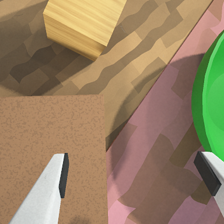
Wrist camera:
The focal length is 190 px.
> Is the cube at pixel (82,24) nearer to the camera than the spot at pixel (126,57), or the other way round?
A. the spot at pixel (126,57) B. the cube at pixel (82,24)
B
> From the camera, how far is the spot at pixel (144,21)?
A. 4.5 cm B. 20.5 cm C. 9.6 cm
B
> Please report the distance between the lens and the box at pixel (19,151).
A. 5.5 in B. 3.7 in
A
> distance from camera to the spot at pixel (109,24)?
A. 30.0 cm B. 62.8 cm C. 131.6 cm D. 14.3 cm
D
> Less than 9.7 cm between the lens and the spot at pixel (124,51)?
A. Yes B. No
B
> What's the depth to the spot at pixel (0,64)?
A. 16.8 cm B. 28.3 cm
A
